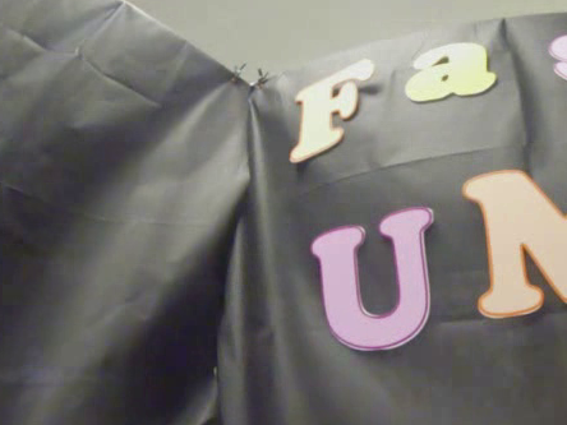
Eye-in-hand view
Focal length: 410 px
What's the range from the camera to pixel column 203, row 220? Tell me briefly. I'd say 1071 mm.
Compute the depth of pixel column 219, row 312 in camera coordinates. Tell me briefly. Close to 1021 mm.
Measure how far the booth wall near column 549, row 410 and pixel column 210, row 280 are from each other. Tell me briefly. Close to 832 mm.
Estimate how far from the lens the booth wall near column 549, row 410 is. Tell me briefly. Around 452 mm.
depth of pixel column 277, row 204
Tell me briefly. Maybe 1034 mm.
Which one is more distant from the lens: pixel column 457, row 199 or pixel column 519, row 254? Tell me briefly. It would be pixel column 457, row 199.
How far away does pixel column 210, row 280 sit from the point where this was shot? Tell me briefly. It's 1030 mm away.
